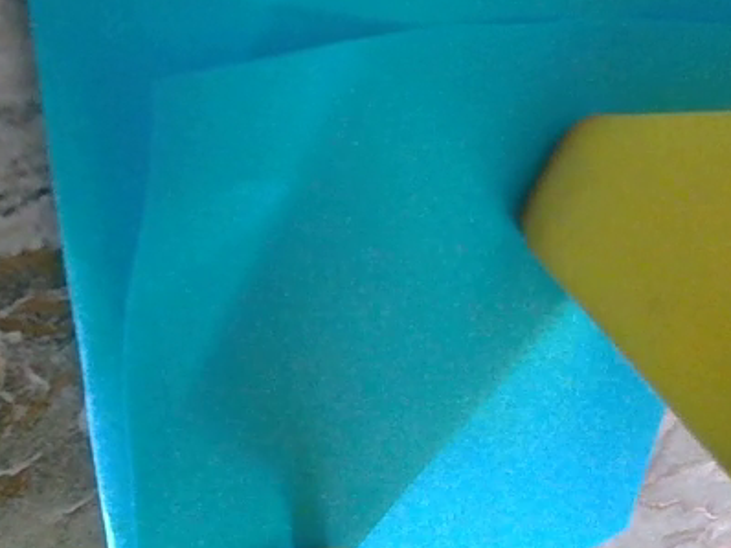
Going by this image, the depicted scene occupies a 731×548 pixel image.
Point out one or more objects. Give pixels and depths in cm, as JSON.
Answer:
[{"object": "sheet", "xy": [311, 249], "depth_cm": 6.8}]

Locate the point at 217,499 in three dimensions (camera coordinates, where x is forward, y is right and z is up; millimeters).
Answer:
(74, -16, -24)

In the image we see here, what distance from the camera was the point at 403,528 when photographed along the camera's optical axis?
0.313 feet

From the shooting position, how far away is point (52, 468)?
0.063 meters

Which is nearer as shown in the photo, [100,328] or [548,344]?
[100,328]

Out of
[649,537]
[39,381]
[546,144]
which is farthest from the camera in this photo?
[649,537]

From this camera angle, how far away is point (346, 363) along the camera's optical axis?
0.077m

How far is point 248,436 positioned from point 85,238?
29mm

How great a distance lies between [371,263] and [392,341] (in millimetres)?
11

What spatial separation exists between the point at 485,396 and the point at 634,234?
0.102 feet

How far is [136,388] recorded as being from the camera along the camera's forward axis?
0.063 metres

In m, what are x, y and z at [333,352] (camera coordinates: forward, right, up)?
(0.075, -0.003, -0.008)

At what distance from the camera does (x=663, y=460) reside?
0.148 metres

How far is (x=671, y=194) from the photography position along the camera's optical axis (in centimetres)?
7.0

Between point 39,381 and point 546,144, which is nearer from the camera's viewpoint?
point 39,381

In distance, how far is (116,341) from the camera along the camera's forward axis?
0.198ft

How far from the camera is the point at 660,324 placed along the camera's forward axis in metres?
0.068
